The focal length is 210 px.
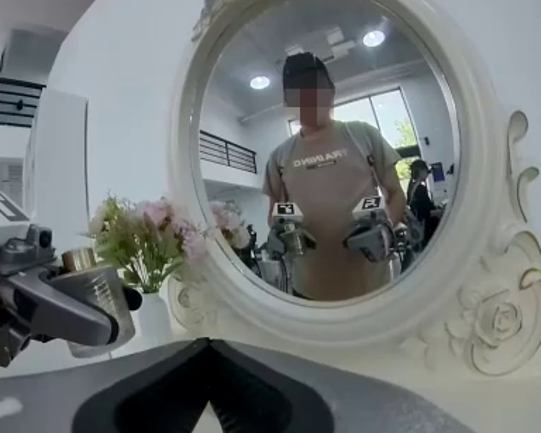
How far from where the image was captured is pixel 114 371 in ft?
0.16

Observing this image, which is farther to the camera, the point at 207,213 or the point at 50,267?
the point at 207,213

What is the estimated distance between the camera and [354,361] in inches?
10.58

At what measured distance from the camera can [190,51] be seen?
1.240ft

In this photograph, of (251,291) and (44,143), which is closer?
(251,291)

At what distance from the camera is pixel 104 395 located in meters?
0.04

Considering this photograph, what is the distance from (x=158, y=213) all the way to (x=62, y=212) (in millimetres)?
803

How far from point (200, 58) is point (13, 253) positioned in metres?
0.48

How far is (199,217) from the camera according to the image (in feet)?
1.33

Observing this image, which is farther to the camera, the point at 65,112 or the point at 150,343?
the point at 65,112

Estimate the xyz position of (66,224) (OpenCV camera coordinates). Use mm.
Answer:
(-904, 17, 683)

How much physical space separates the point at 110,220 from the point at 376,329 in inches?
17.43

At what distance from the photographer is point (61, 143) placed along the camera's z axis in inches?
27.00

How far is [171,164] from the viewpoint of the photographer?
1.341ft

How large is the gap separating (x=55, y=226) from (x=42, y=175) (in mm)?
245

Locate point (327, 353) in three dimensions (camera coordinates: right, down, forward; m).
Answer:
(0.093, 0.195, 0.283)

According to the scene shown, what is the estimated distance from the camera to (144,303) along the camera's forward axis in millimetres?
327
